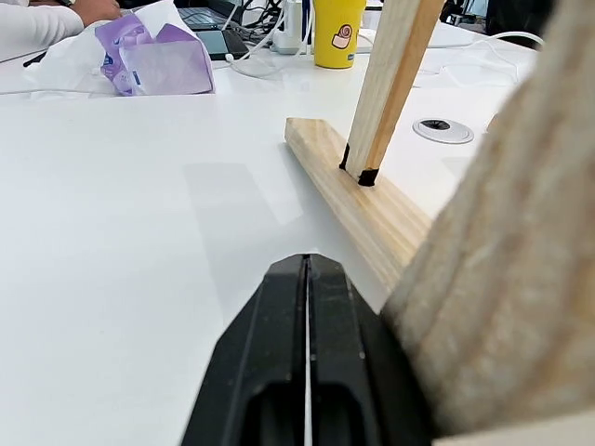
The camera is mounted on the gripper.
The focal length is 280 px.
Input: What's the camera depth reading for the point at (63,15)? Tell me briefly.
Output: Relative to the camera, the point at (63,15) sits at a depth of 518 millimeters.
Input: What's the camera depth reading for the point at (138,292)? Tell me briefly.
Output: Relative to the camera, the point at (138,292) sits at a depth of 138 millimeters.
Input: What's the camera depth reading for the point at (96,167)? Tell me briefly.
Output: Relative to the camera, the point at (96,167) sits at a depth of 218 millimeters.
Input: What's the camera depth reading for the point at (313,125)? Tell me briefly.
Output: Relative to the camera, the point at (313,125) sits at a depth of 238 millimeters.
